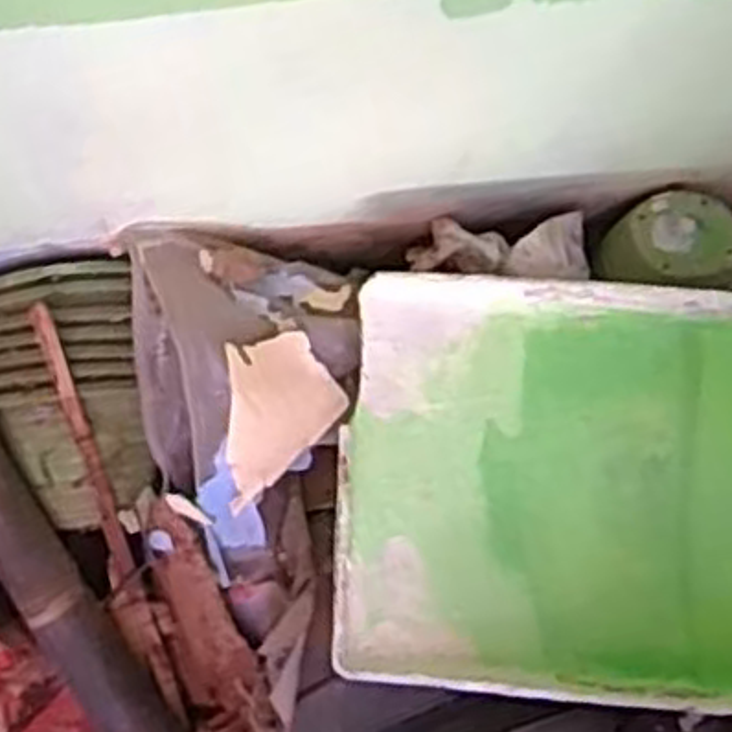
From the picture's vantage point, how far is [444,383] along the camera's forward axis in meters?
0.873

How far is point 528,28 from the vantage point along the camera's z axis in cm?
65.4

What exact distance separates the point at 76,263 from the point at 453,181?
0.297m

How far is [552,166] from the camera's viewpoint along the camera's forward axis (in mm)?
890

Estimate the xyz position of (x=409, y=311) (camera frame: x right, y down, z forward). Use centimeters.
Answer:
(3.0, -4.0, 86.6)

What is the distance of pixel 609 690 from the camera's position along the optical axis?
823mm

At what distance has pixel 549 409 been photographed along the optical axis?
896 millimetres

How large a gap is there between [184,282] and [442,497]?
0.808 feet

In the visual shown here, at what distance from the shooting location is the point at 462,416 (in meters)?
0.866

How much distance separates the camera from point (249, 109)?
710 millimetres

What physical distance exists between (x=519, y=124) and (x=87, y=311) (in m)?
0.351

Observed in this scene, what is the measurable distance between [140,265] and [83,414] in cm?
12.2

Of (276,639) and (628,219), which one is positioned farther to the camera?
(628,219)

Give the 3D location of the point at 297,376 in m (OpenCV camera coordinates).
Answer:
(-0.052, 0.007, 0.882)

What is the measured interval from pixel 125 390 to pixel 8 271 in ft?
0.428

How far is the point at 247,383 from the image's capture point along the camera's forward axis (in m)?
0.869

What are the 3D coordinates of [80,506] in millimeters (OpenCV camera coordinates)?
(-224, 109, 922)

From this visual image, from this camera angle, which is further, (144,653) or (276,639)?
(144,653)

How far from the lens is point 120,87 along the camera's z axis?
65.3 centimetres

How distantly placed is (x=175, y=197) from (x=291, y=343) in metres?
0.140
